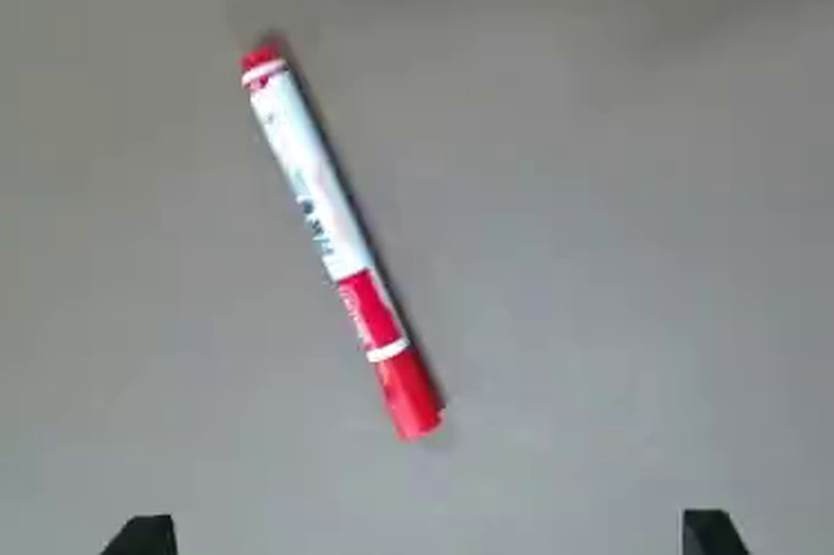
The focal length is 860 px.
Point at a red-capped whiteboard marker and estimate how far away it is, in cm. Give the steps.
Pixel: (276, 96)
Edges: (254, 49), (425, 431)
Size in the image = sqrt((425 - 254)^2 + (431 - 49)^2) = 419 px
Real size: about 14.5 cm
Distance from the camera = focal length * real size / size in the image = 860 * 14.5 / 419 = 29.8 cm
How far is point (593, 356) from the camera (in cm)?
30.1
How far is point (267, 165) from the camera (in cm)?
30.2
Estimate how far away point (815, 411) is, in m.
0.296
